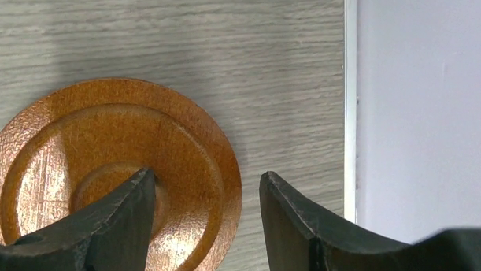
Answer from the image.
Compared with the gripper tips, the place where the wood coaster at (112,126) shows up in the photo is higher.
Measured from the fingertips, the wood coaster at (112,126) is 0.045 metres away.
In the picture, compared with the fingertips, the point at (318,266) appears lower.
